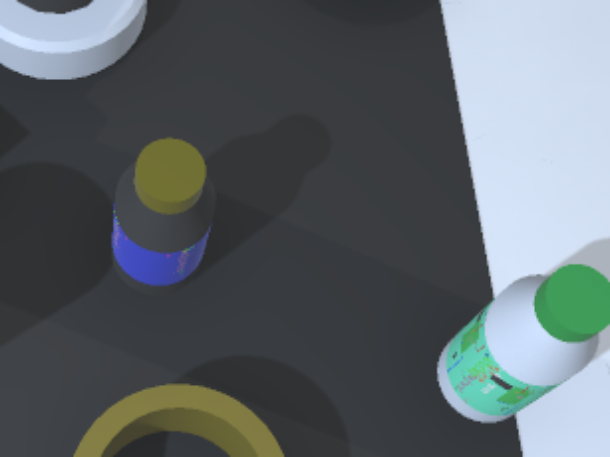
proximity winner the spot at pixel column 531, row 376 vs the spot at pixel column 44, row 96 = the spot at pixel column 531, row 376
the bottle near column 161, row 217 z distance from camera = 491 millimetres
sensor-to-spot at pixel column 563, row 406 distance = 582 millimetres
